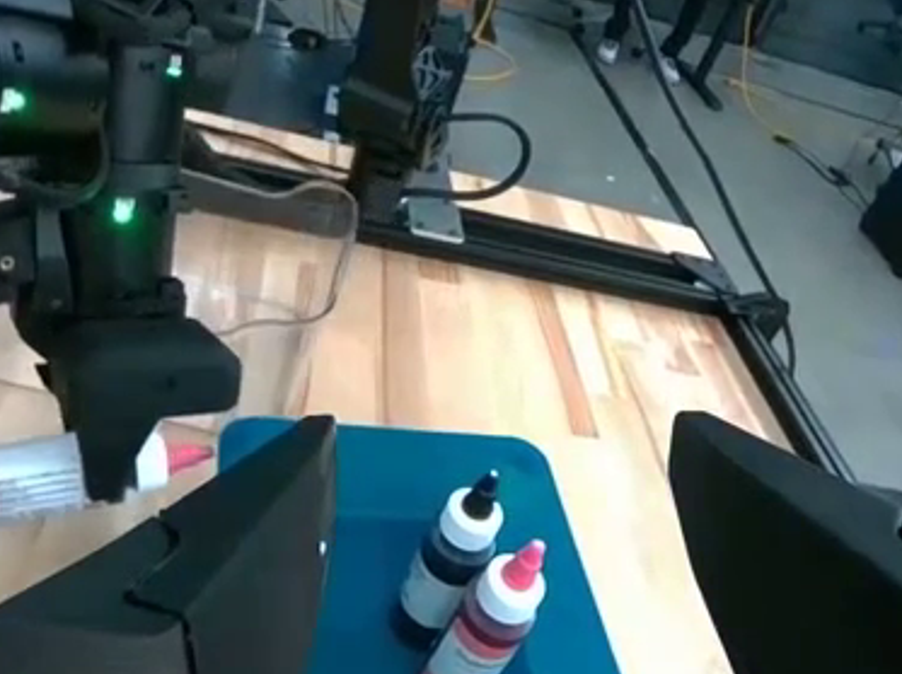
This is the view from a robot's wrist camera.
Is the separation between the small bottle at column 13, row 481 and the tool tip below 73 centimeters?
yes

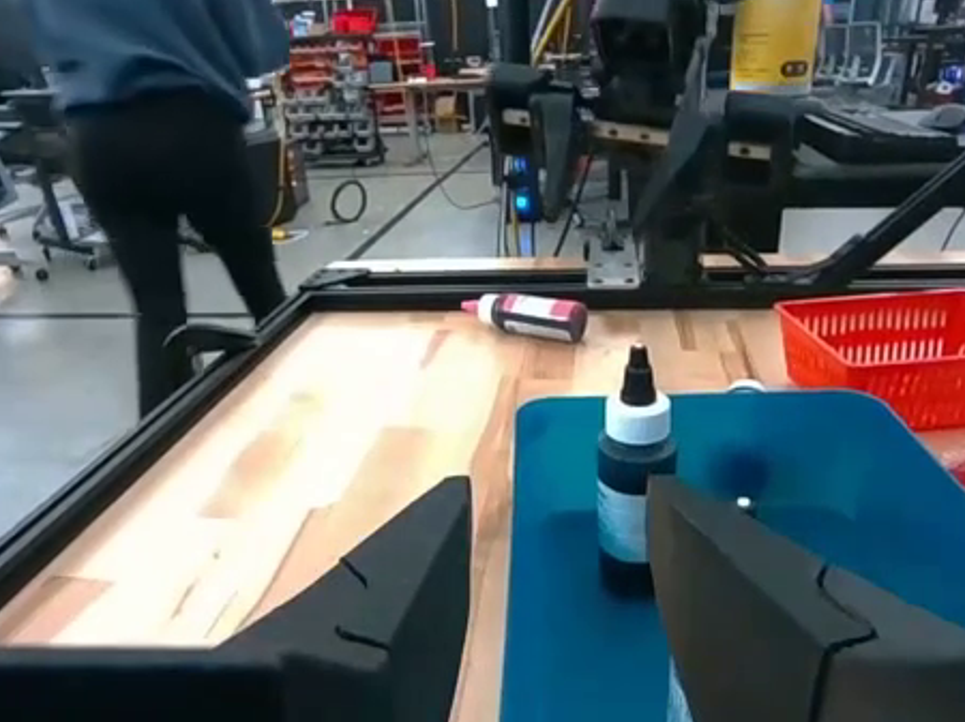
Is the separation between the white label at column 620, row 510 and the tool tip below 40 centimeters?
yes

